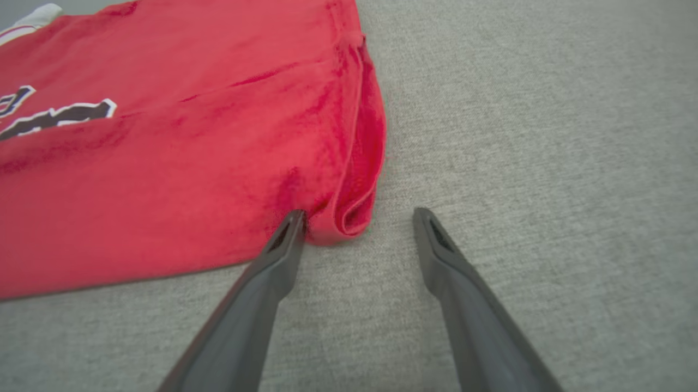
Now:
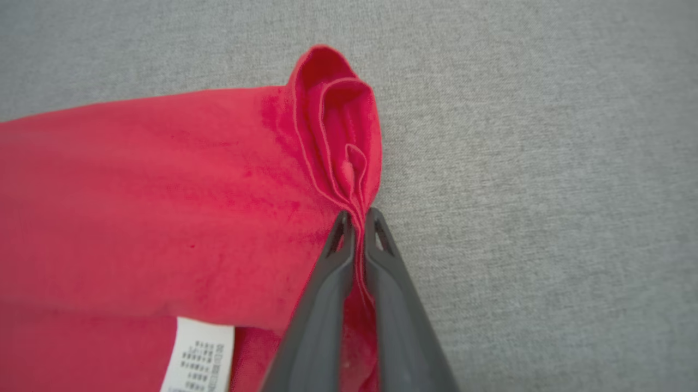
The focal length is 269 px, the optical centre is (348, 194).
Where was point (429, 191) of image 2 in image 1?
[517, 222]
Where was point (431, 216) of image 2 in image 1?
[527, 249]
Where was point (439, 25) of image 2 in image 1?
[483, 61]
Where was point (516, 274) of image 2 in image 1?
[637, 308]
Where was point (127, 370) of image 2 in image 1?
out of view
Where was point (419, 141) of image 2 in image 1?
[493, 169]
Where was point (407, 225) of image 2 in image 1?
[501, 262]
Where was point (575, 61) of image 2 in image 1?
[624, 85]
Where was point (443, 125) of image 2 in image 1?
[513, 152]
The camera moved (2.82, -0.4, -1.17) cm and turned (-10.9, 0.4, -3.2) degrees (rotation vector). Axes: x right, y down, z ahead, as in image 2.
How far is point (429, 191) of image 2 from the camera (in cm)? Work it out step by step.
In image 1: (517, 222)
Lens distortion: small
Corrected for the turn = (517, 222) rotated by (10.9, -0.4, 3.2) degrees = (513, 180)
Disparity in x = 513 - 429 = 84 px
Pixels from centre = 513 - 348 = 165 px
Depth = (focal length * move right - pixels from centre * move ahead) / disparity = (269 * 2.82 - 165 * (-1.17)) / 84 = (758.58 - (-193.05)) / 84 = 951.63 / 84 = 11.3 cm
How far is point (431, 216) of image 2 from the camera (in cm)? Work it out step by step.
In image 1: (527, 249)
Lens distortion: small
Corrected for the turn = (527, 249) rotated by (10.9, -0.4, 3.2) degrees = (518, 206)
Disparity in x = 518 - 431 = 87 px
Pixels from centre = 518 - 348 = 170 px
Depth = (focal length * move right - pixels from centre * move ahead) / disparity = (269 * 2.82 - 170 * (-1.17)) / 87 = (758.58 - (-198.9)) / 87 = 957.48 / 87 = 11.0 cm
